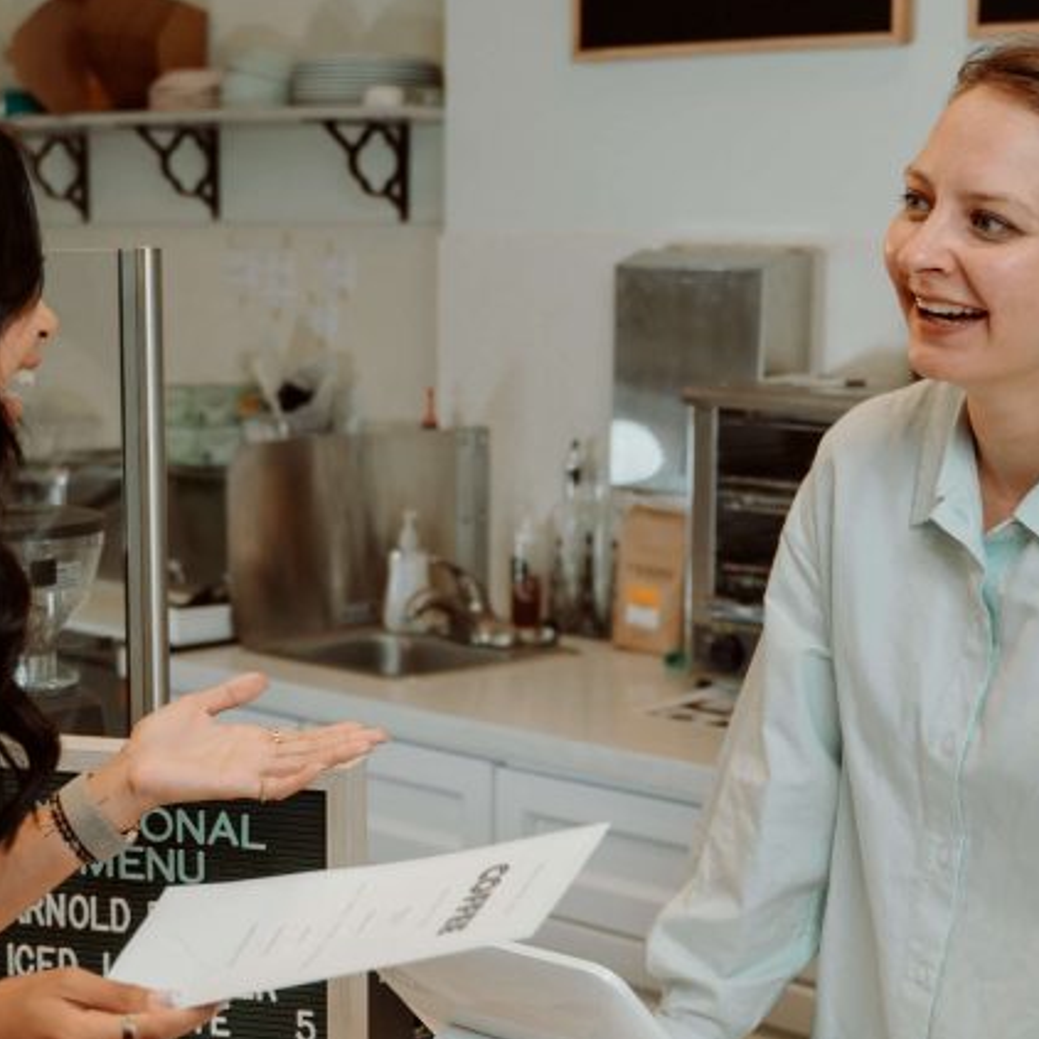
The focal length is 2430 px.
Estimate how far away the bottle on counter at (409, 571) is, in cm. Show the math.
Opposite edges: (415, 511), (401, 632)
True size ≈ 19.9 cm
Size in pixels = √((415 − 401)² + (632 − 511)²) = 122 px
Distance from the camera = focal length × true size / size in pixels = 2430 × 19.9 / 122 = 396.4 cm
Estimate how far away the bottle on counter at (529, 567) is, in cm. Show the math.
Opposite edges: (530, 516), (529, 631)
True size ≈ 18.8 cm
Size in pixels = √((530 − 529)² + (631 − 516)²) = 115 px
Distance from the camera = focal length × true size / size in pixels = 2430 × 18.8 / 115 = 397.3 cm
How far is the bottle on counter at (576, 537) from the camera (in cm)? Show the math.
Opposite edges: (576, 439), (576, 634)
True size ≈ 32.6 cm
Size in pixels = 634 − 439 = 195 px
Distance from the camera = focal length × true size / size in pixels = 2430 × 32.6 / 195 = 406.2 cm
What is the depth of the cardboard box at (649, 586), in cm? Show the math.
Opposite edges: (653, 497), (646, 653)
True size ≈ 24.8 cm
Size in pixels = √((653 − 646)² + (653 − 497)²) = 156 px
Distance from the camera = focal length × true size / size in pixels = 2430 × 24.8 / 156 = 386.3 cm
